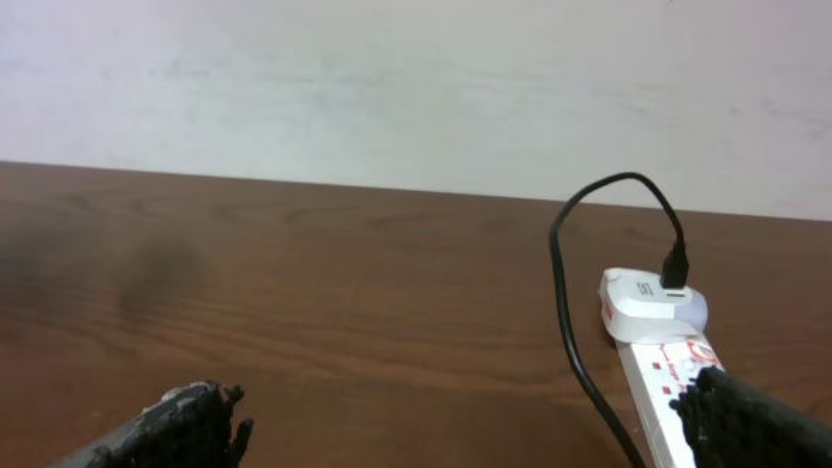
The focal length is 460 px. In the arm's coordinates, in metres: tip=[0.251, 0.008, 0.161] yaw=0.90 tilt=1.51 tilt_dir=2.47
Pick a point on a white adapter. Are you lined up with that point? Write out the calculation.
White adapter: at (654, 317)
Going straight down, the gripper lands: below the picture
Error right in the picture: about 0.145 m
Error up in the picture: about 0.193 m
Picture right, in the arm's axes = (cos(yaw), sin(yaw)) = (cos(0.90), sin(0.90)) = (0.622, 0.783)
Picture up, in the arm's axes = (-sin(yaw), cos(yaw)) = (-0.783, 0.622)
Move = error right * picture right + error up * picture up = 0.145 * (0.622, 0.783) + 0.193 * (-0.783, 0.622) = (-0.061, 0.234) m
New position = tip + move = (0.251, 0.008) + (-0.061, 0.234) = (0.190, 0.242) m
Length of the move = sqrt((-0.061)^2 + 0.234^2) = 0.242 m
Lined up (within 0.02 m)? 0.242 >= 0.02, so no
